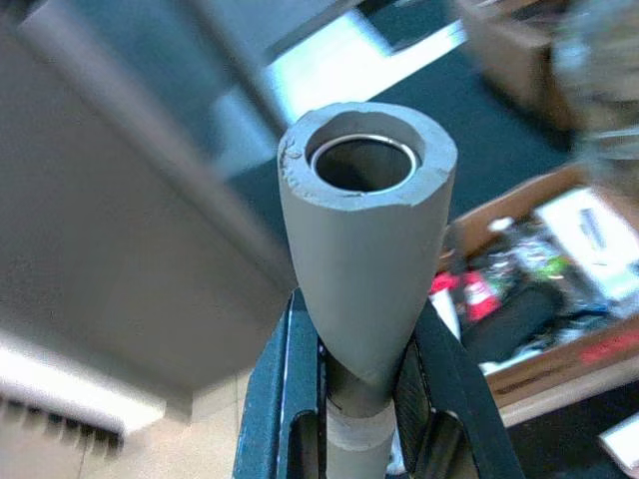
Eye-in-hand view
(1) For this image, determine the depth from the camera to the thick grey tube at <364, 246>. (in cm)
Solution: 5.9 centimeters from the camera.
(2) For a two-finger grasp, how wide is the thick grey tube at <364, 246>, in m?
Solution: Something like 0.023 meters.
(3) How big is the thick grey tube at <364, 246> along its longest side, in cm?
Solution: I'd put the thick grey tube at <364, 246> at 4.6 centimeters.
